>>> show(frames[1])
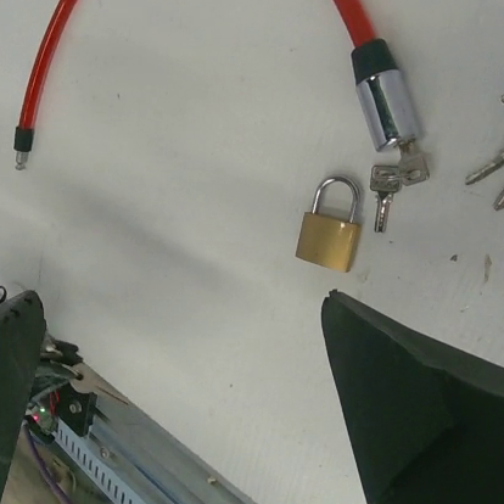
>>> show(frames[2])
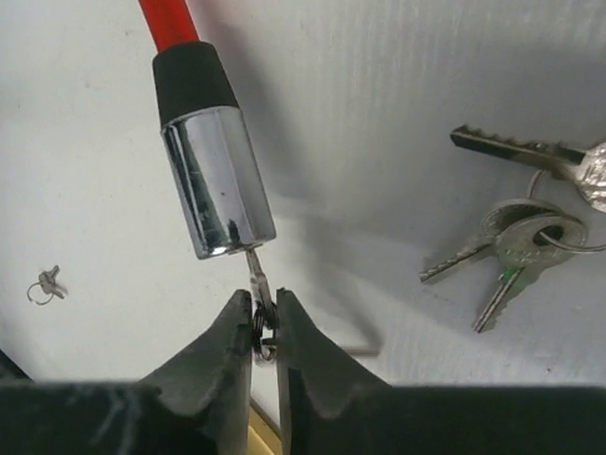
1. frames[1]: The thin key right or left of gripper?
right
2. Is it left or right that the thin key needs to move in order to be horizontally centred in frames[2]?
left
